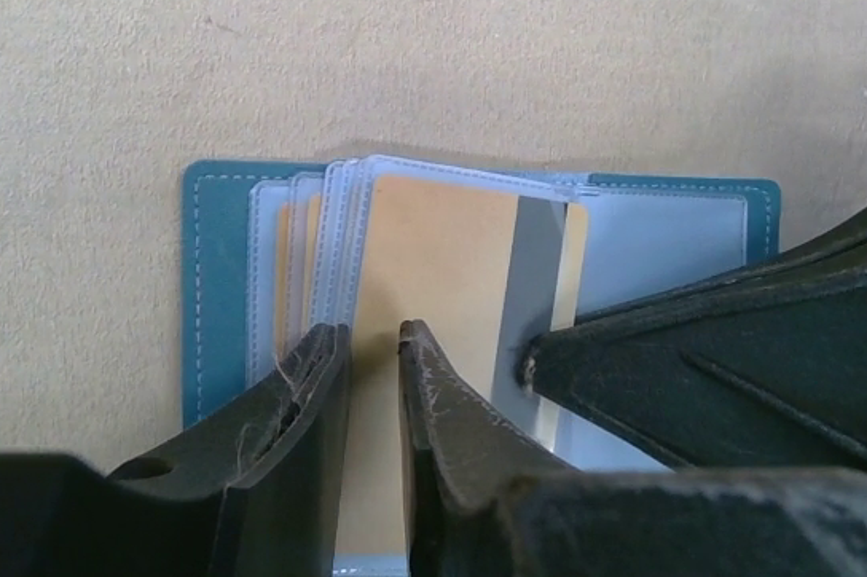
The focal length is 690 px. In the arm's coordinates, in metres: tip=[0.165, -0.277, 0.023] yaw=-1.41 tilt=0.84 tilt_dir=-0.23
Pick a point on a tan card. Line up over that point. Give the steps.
Tan card: pixel (439, 263)
Where the gripper would land: (354, 326)
Error right in the image ≈ 0.020 m
Error up in the image ≈ 0.014 m
Image right, in the arm's axes = (cos(yaw), sin(yaw)) = (cos(-1.41), sin(-1.41)) = (0.160, -0.987)
Image up, in the arm's axes = (-sin(yaw), cos(yaw)) = (0.987, 0.160)
Move = error right * image right + error up * image up = 0.020 * (0.160, -0.987) + 0.014 * (0.987, 0.160) = (0.017, -0.018) m
New position = tip + move = (0.165, -0.277) + (0.017, -0.018) = (0.182, -0.295) m
Length of the move = sqrt(0.017^2 + (-0.018)^2) = 0.025 m
Lined up to begin with (within 0.02 m)? 0.025 >= 0.02, so no
